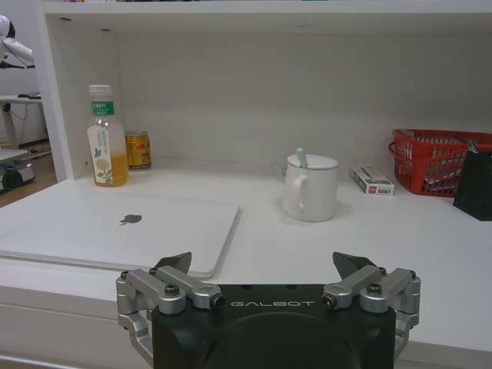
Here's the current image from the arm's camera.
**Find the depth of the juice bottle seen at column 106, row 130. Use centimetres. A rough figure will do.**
59 centimetres

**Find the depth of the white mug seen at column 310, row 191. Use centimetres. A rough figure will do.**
48 centimetres

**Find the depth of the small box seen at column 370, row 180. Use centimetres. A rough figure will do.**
65 centimetres

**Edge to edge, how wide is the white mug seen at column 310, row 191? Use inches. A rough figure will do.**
3 inches

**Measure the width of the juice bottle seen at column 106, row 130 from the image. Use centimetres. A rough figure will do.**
7 centimetres

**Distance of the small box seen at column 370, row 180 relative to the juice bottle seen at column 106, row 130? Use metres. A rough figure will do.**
0.55 metres

